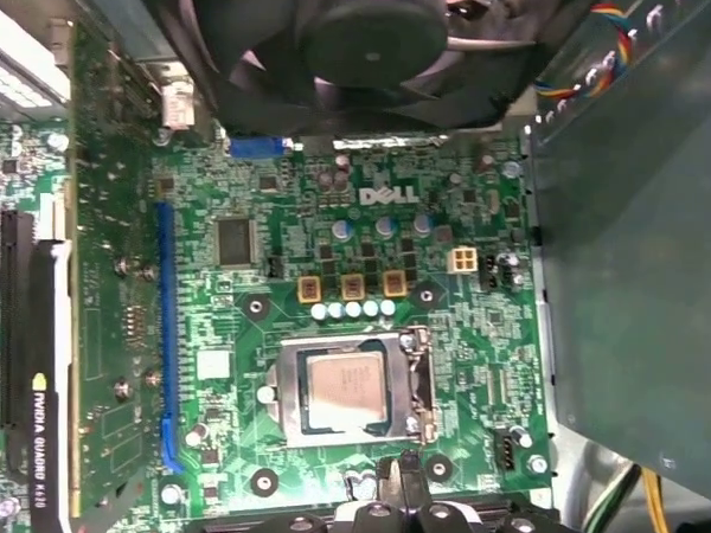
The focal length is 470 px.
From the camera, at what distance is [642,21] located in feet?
0.459

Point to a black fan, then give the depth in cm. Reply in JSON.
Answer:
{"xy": [375, 39], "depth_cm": 11.0}

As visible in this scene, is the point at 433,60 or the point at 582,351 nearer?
the point at 433,60

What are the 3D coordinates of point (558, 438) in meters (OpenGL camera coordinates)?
(0.095, -0.080, -0.214)

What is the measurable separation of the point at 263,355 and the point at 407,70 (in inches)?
5.21

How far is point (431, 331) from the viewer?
20.8 cm

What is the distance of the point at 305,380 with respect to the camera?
0.200 metres

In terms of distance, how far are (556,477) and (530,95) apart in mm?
170

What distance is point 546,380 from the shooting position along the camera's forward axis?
0.703ft

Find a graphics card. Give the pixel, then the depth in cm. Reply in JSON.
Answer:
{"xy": [38, 376], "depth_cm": 13.2}

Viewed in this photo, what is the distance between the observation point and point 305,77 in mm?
142

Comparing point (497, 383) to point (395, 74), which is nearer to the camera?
point (395, 74)

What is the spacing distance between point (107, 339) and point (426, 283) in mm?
127

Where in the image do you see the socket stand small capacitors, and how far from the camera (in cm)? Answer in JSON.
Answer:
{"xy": [352, 307], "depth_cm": 20.0}

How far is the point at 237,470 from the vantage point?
19.8 cm

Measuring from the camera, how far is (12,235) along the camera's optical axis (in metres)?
0.195

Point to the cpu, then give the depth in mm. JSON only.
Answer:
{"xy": [345, 391], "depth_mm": 198}

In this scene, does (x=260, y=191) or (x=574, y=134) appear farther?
(x=260, y=191)

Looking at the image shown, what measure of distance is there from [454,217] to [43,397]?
167 mm

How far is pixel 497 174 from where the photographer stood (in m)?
0.215

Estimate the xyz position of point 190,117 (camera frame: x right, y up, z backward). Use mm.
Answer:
(-66, 60, -189)
